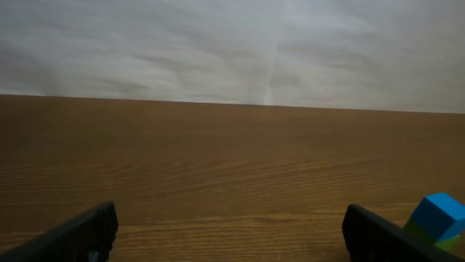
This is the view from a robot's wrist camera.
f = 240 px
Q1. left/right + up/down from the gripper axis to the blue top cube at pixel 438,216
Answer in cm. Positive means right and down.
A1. (23.3, 13.1)

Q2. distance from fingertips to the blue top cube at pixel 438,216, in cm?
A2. 30.2

